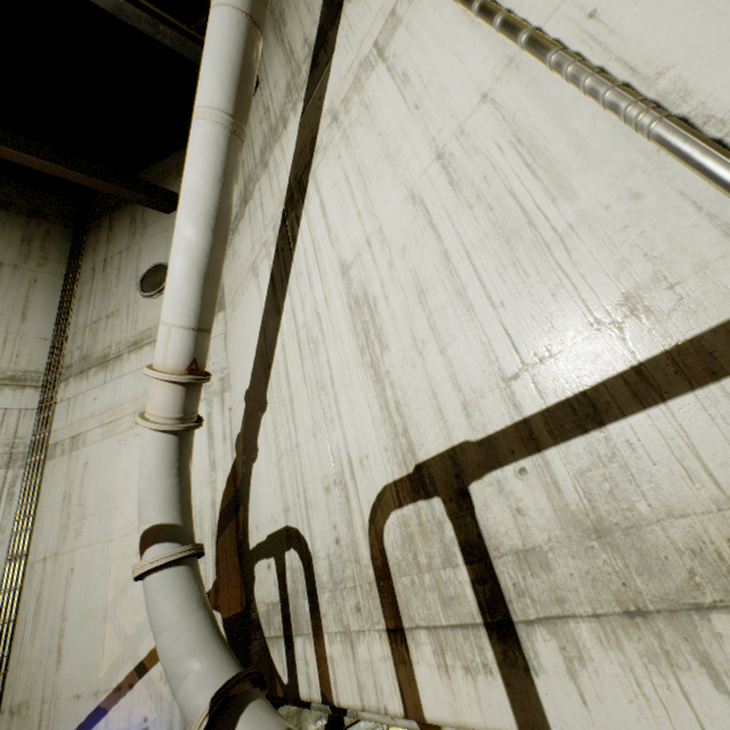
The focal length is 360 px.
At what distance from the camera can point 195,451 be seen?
5.37 meters

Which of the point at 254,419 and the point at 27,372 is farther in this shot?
the point at 27,372

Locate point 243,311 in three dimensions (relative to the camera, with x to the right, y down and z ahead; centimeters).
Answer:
(-186, -81, 560)

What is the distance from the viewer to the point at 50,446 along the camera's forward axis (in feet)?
20.9

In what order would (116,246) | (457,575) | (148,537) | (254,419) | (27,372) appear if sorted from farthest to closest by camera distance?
(116,246), (27,372), (254,419), (148,537), (457,575)

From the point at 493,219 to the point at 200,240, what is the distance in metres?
2.78

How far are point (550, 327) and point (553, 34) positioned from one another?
1.67m

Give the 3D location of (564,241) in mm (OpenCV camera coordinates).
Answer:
(1013, -630, 1858)

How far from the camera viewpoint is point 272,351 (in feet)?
15.0

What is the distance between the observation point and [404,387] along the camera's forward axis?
8.66 ft

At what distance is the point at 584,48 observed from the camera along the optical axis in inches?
74.6

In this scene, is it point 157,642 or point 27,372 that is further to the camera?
point 27,372

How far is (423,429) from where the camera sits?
2.45 m

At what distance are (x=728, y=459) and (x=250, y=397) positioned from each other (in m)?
4.63

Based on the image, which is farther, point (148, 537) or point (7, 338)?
point (7, 338)

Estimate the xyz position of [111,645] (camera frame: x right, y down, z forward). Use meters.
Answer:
(-3.20, 3.53, 4.61)

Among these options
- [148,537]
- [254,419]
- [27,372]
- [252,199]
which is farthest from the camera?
[27,372]

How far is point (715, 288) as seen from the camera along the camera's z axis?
138 centimetres

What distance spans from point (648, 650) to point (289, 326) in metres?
3.81

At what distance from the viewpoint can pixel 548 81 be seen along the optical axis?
204 cm

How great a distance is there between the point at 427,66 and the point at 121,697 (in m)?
7.27

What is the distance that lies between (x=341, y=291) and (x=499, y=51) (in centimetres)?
203

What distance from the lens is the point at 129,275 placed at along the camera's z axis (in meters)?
7.66
